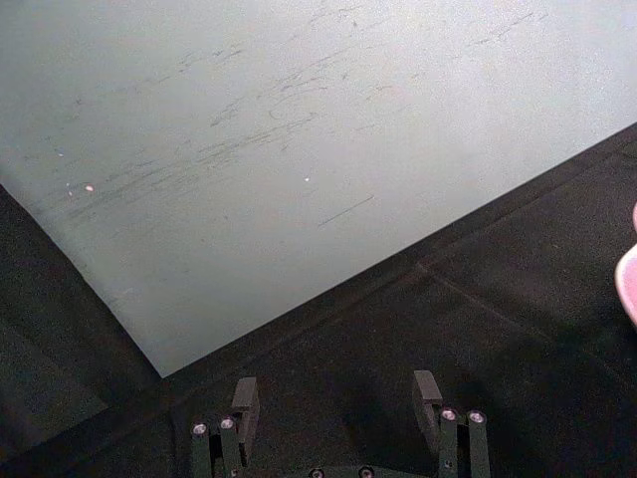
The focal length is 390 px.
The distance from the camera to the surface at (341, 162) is 72.7 centimetres.
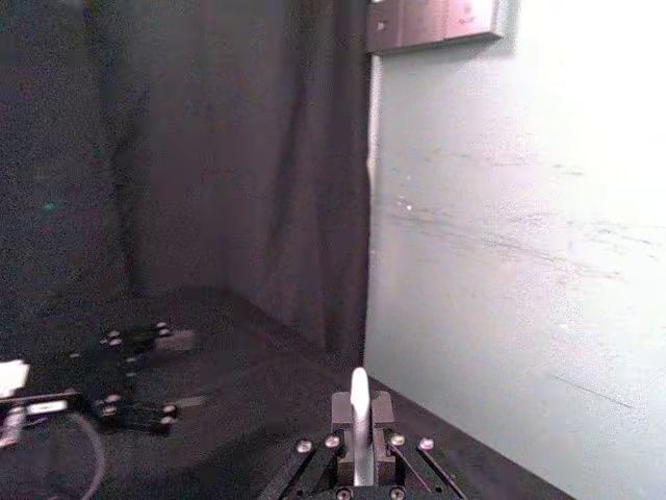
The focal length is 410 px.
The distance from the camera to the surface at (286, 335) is 66.2 centimetres.
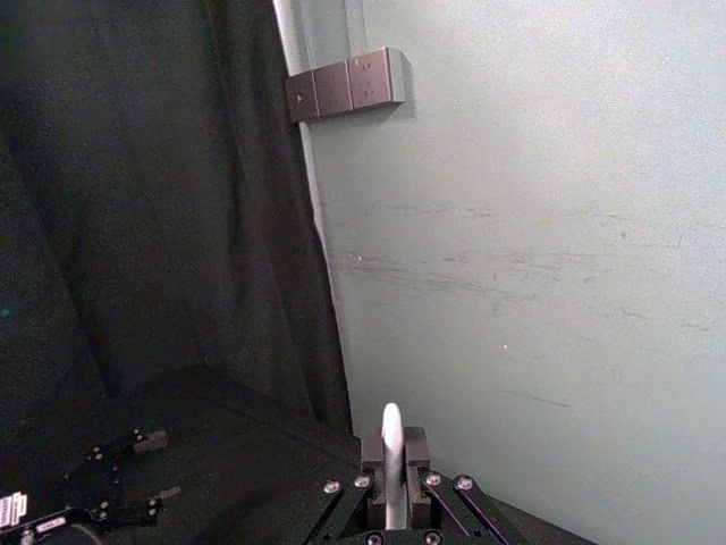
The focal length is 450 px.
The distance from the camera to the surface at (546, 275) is 70.9 centimetres.
